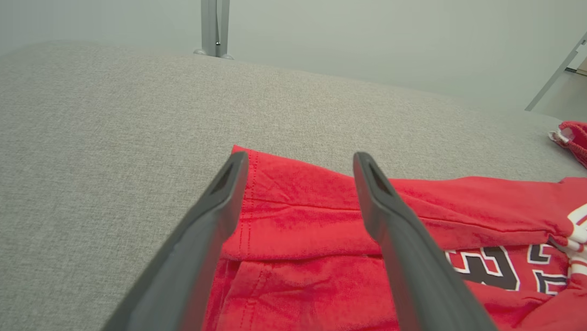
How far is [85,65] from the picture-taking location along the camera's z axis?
28.9 cm

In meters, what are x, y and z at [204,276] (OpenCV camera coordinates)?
(-0.023, 0.028, 0.069)

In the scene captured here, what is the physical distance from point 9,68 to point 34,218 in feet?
0.764

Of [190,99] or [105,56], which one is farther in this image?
[105,56]

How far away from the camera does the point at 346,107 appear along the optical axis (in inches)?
12.61

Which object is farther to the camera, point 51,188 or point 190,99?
point 190,99

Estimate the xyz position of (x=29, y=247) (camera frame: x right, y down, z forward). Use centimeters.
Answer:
(-15.3, 4.8, 14.8)

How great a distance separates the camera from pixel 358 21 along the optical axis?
23.76 inches

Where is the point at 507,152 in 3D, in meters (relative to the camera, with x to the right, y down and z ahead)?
(0.266, -0.016, 0.319)

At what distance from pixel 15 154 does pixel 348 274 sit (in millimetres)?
252

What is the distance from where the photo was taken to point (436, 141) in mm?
301

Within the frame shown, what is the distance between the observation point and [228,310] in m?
0.136

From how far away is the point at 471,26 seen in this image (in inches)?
24.14

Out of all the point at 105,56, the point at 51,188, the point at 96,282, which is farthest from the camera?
the point at 105,56

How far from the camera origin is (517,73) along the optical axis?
0.696 metres

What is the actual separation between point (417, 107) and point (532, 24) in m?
0.554

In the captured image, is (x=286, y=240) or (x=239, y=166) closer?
(x=239, y=166)

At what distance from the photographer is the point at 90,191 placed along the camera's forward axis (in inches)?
6.93

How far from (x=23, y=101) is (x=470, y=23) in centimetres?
83.8

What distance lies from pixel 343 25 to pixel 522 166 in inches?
18.92

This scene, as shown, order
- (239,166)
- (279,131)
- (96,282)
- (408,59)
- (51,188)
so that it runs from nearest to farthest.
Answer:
(239,166)
(96,282)
(51,188)
(279,131)
(408,59)

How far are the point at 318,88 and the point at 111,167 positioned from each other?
25.4 centimetres

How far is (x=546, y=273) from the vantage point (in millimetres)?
203
